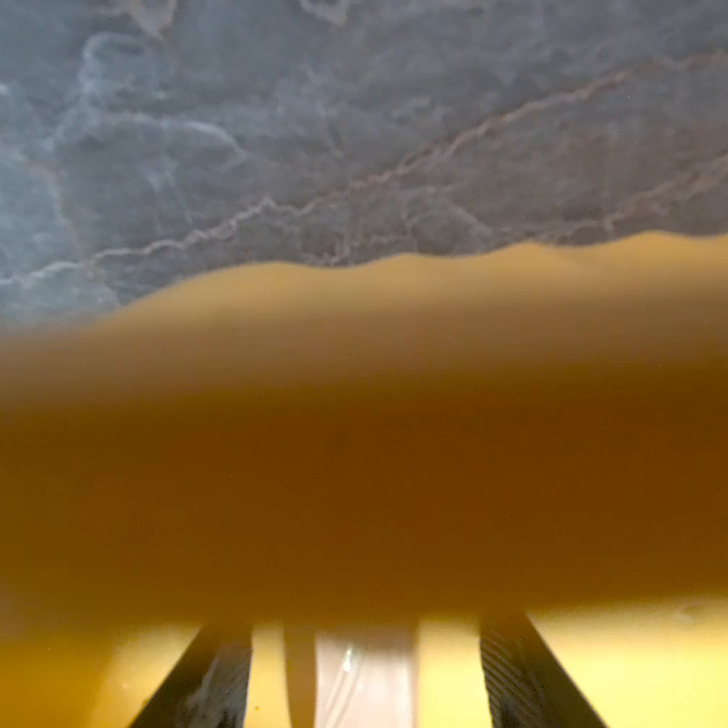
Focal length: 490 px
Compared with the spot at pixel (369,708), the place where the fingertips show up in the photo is higher.
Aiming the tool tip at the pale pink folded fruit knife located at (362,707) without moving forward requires 0.00m right and 0.01m down.
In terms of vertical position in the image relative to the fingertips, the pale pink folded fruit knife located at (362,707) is further down.
